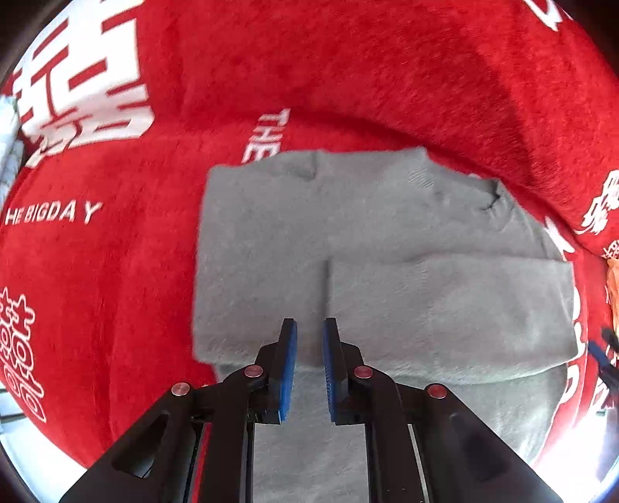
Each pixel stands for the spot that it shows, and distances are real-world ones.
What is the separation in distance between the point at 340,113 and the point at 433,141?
0.341 ft

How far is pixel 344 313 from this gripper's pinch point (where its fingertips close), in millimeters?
30

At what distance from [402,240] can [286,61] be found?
0.602 feet

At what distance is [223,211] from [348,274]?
10.1cm

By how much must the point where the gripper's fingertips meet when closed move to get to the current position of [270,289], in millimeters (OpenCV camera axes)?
(-26, -18, 22)

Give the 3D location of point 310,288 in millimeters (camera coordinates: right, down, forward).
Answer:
(-1, 16, 156)

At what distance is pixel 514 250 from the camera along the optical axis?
0.195m

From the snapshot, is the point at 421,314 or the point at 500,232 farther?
the point at 500,232

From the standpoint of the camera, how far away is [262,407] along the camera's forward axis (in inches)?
2.65

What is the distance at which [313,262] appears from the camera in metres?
0.162

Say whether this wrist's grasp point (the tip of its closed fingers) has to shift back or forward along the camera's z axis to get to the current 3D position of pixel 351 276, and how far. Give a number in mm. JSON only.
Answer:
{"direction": "forward", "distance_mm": 30}

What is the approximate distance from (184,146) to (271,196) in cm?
14.2

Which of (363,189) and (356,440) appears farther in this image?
(363,189)

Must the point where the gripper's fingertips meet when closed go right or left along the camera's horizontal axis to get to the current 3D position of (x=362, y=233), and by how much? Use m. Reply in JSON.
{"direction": "right", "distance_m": 0.038}

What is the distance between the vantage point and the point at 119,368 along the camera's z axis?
145mm

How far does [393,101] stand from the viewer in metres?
0.170

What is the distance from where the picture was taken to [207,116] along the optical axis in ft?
0.731

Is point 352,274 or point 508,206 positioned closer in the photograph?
point 352,274

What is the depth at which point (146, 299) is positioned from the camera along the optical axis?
165 millimetres

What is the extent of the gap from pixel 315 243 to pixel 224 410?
0.126 meters

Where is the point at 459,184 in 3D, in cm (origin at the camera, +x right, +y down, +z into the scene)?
(15.9, -8.5, 21.2)

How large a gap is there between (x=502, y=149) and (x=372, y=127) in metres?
0.150

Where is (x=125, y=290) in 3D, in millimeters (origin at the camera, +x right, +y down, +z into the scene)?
(-168, 24, 168)

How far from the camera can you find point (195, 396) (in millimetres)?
66

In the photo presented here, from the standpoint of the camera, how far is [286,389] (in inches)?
2.95

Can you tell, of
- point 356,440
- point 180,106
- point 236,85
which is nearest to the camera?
point 356,440

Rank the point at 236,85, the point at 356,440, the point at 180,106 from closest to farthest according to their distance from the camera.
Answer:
the point at 356,440
the point at 236,85
the point at 180,106
